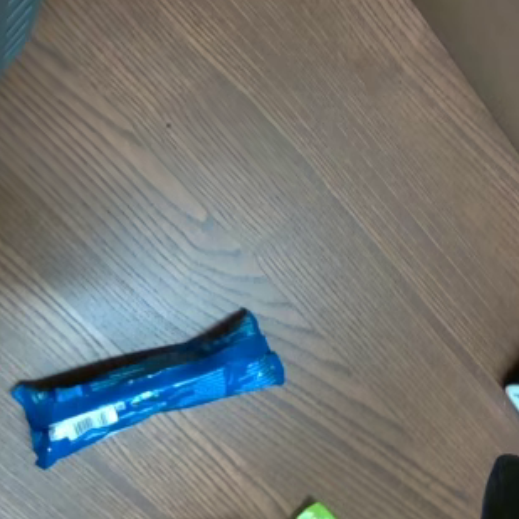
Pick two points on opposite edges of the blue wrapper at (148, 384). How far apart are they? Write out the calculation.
Real size ≈ 18.0 cm
Edge pixels: (31, 426), (265, 343)
Apparent size = √((265 - 31)² + (426 - 343)²) = 248 px
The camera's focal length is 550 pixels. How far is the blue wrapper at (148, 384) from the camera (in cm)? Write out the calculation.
Distance = focal length × real size / apparent size = 550 × 18.0 / 248 = 39.9 cm
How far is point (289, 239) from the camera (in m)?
0.443
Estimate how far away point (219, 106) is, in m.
0.417
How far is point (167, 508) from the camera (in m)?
0.437
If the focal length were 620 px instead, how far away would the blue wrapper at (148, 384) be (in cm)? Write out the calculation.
Distance = focal length × real size / apparent size = 620 × 18.0 / 248 = 45.0 cm
